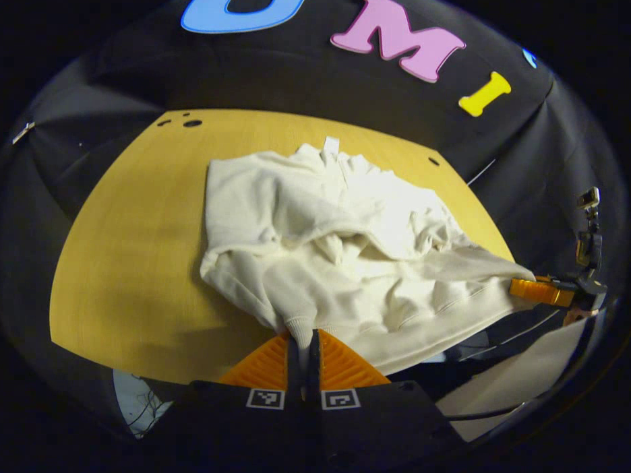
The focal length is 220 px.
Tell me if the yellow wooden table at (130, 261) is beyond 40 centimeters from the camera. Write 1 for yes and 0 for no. 0
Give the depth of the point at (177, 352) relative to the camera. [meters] 0.181 meters.
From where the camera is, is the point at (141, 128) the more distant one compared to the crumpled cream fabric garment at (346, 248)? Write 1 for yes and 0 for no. 1
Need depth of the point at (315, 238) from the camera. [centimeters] 27.0 centimeters.
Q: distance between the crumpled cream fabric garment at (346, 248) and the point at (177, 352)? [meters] 0.265 meters.
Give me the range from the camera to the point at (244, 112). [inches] 20.6 inches.
